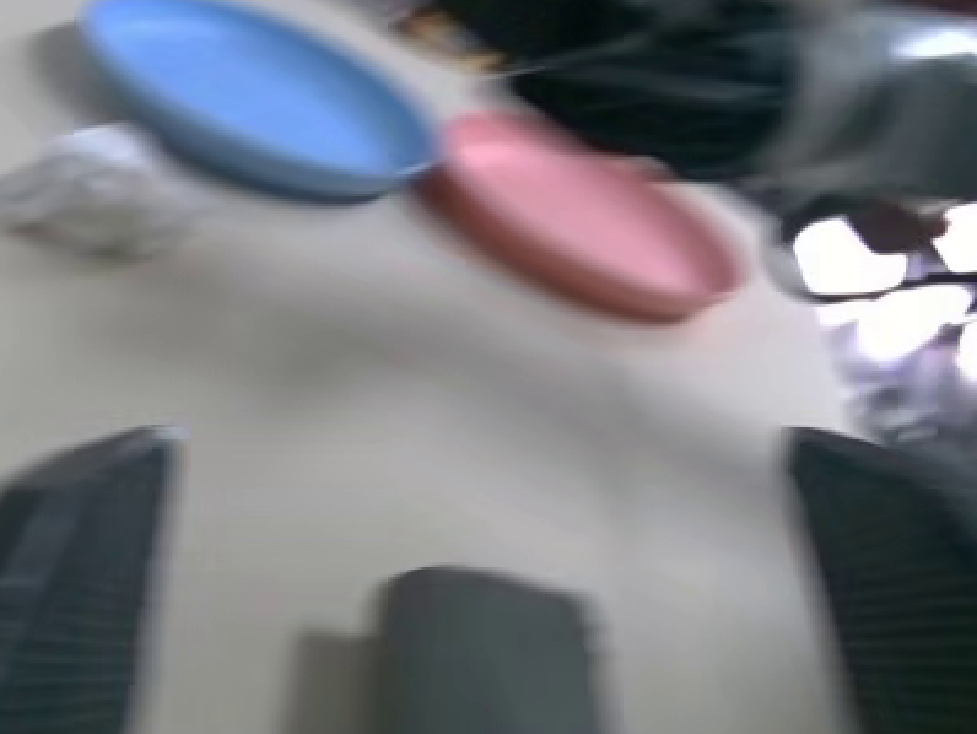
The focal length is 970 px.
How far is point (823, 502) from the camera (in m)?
0.094
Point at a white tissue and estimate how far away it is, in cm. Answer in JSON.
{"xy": [96, 197], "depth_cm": 33.4}
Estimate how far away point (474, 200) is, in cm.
48.8
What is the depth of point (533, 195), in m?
0.565
